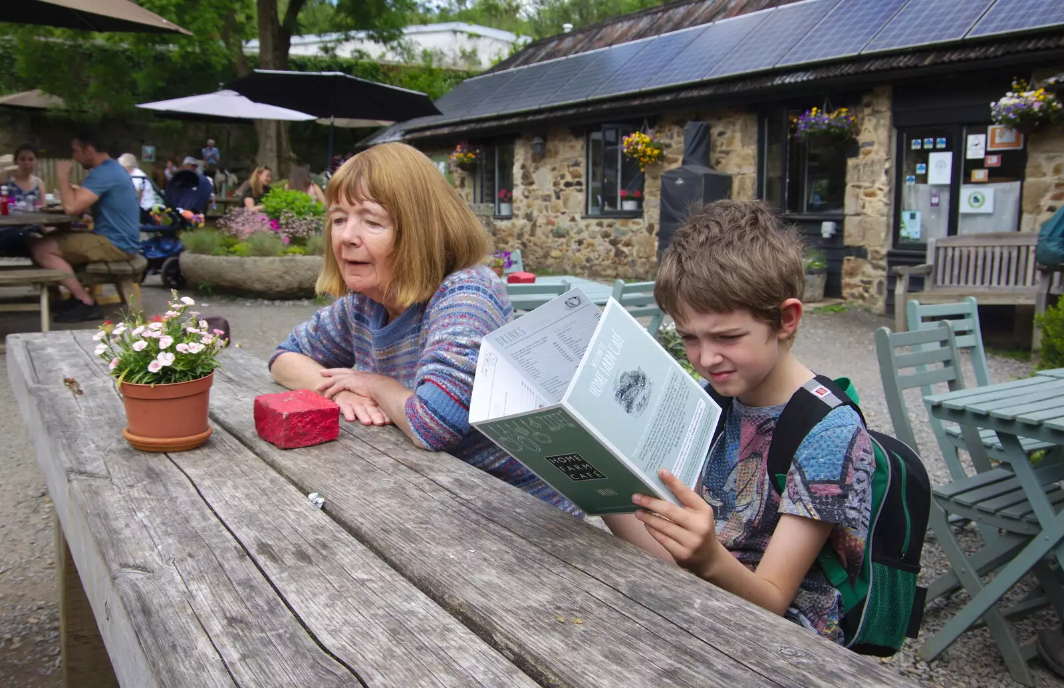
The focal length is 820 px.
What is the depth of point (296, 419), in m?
1.767
